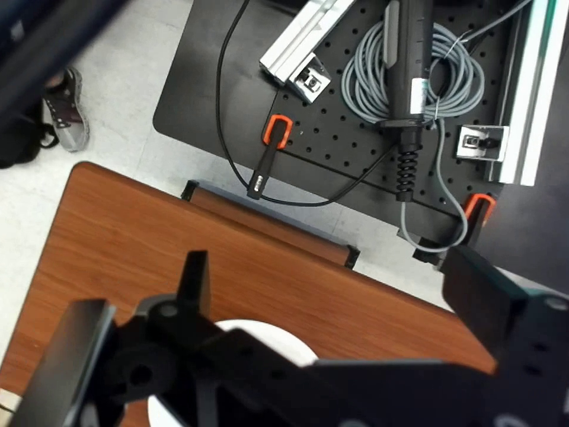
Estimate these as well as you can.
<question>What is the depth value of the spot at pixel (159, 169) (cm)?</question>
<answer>It's about 158 cm away.</answer>
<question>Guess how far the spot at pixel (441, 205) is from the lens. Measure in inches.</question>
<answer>Looks like 23 in.</answer>
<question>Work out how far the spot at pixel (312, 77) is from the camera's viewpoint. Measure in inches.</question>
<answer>Close to 22 in.</answer>
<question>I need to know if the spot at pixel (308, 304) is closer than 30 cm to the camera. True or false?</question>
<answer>False</answer>
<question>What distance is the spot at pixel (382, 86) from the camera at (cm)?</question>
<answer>Looks like 56 cm.</answer>
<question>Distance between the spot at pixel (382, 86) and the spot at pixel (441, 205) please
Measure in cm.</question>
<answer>I get 17 cm.</answer>
